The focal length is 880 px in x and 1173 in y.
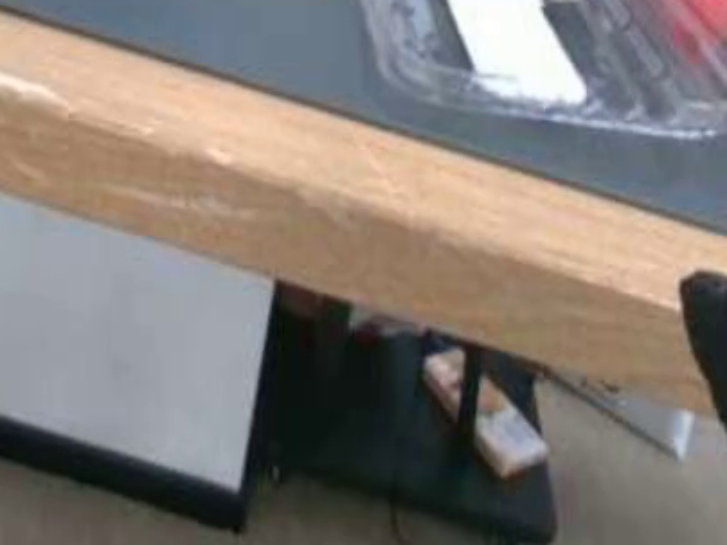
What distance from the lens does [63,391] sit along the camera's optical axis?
3.435ft

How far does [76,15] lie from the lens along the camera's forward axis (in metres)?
0.234

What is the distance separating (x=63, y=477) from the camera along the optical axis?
1087mm

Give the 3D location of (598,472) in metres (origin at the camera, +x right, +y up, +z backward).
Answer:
(0.357, -0.233, -1.421)

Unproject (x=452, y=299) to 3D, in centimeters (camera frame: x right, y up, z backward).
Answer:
(2.1, -0.5, -21.6)

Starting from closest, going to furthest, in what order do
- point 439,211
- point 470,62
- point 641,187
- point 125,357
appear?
point 439,211, point 641,187, point 470,62, point 125,357

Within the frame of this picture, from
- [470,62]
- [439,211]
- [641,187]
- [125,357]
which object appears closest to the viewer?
[439,211]

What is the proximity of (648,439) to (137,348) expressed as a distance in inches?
35.16

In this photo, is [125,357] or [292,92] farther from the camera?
[125,357]

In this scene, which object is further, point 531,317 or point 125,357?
point 125,357

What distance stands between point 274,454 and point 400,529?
0.196 meters

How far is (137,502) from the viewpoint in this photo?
43.34 inches

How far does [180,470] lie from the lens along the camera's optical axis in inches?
42.99

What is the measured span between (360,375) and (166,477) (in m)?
0.323

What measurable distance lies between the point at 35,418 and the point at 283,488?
34.1 cm

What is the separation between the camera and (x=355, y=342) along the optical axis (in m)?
1.329

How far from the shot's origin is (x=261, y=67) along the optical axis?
0.242 metres

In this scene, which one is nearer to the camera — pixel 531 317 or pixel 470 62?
pixel 531 317

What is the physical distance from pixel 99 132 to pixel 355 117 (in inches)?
2.74

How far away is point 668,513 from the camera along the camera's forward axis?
1.403 meters

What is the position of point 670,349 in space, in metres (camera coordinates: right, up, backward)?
(0.072, -0.014, -0.220)

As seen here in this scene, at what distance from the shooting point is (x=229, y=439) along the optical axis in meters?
1.070

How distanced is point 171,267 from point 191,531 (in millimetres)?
280
